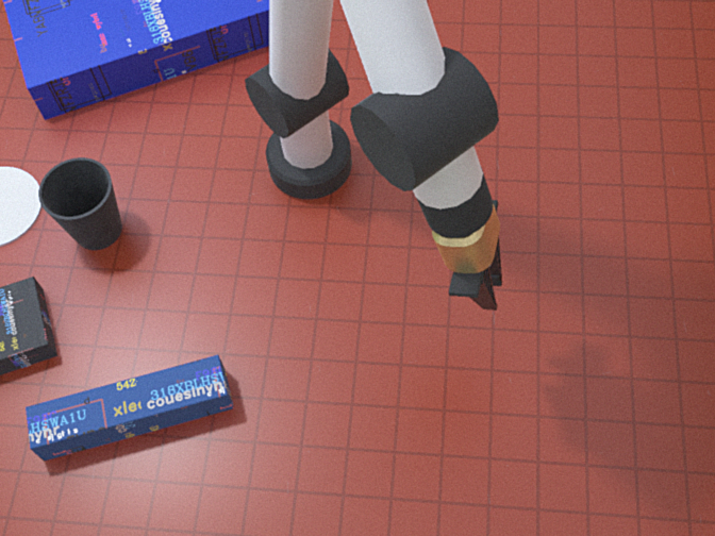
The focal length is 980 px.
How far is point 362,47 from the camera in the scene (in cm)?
65.2

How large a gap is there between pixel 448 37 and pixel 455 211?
493 mm

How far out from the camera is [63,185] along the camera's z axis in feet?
3.345

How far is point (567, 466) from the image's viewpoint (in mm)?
905

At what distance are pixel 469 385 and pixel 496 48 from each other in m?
0.426

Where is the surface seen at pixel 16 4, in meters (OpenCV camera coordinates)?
(-0.402, -0.310, 1.145)

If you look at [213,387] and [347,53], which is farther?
[347,53]

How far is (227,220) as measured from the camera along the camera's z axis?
1055 mm

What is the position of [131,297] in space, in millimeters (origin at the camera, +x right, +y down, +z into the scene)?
(-236, 31, 1017)

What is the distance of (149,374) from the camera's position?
931 millimetres

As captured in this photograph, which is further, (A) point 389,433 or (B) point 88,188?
(B) point 88,188

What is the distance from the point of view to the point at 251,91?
0.960 metres

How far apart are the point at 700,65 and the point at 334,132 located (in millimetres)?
430

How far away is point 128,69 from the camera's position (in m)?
1.116

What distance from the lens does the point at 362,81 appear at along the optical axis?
1.136m

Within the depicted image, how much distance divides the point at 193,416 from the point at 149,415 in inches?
1.81

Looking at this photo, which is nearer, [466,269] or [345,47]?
[466,269]
